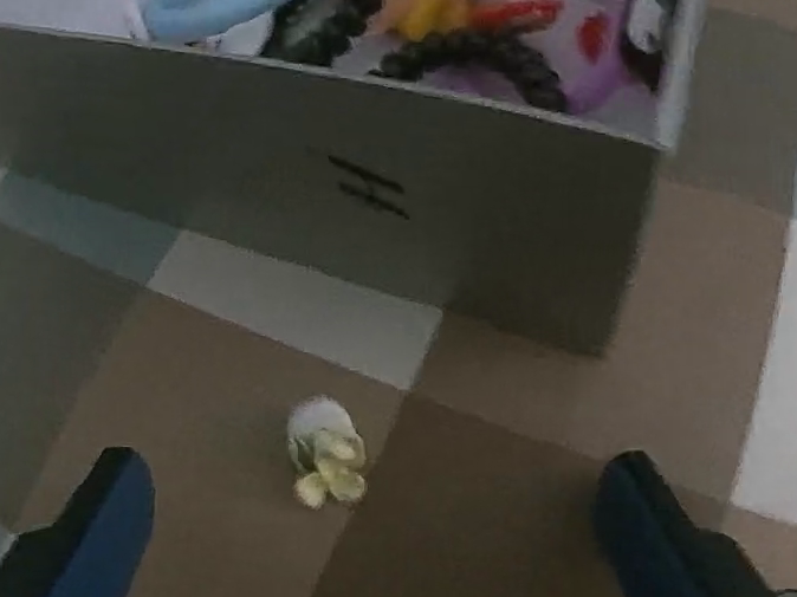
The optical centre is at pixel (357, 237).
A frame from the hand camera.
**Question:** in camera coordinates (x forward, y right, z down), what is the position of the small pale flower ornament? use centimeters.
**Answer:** (12.5, -0.9, 3.3)

